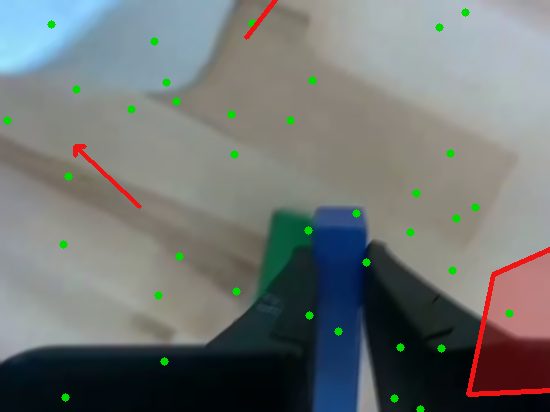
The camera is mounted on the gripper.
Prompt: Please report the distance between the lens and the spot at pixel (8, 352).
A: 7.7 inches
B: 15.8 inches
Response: A

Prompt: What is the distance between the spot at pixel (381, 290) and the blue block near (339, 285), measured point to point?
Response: 0.9 inches

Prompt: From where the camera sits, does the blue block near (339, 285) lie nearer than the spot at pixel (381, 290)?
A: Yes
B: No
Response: B

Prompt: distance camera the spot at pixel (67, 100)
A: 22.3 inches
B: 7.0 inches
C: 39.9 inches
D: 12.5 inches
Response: B

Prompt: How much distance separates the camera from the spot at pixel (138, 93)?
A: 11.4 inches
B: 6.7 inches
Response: B

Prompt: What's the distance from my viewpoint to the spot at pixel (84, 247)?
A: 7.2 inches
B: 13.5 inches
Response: A

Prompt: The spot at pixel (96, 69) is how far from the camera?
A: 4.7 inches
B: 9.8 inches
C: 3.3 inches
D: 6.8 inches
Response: D

